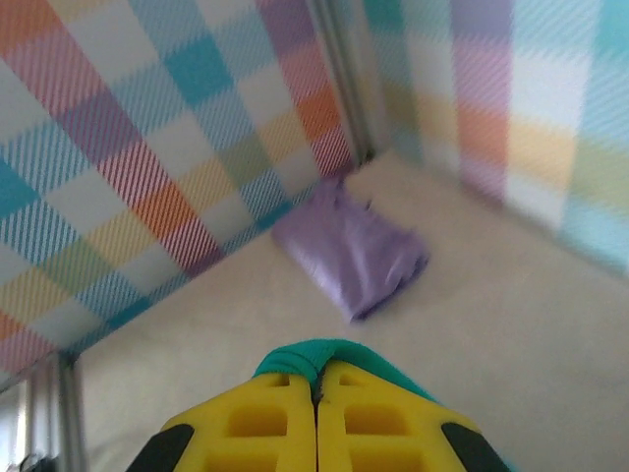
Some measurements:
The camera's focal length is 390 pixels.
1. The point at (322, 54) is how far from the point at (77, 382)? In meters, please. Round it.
roughly 0.71 m
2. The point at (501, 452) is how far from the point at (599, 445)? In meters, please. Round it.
roughly 0.09 m
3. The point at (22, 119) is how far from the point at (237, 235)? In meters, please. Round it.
roughly 0.40 m
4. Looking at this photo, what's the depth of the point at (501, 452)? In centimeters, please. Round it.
39 cm, roughly.
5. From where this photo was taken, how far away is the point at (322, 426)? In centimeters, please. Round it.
It's 6 cm away.
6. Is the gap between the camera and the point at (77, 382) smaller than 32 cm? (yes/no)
no
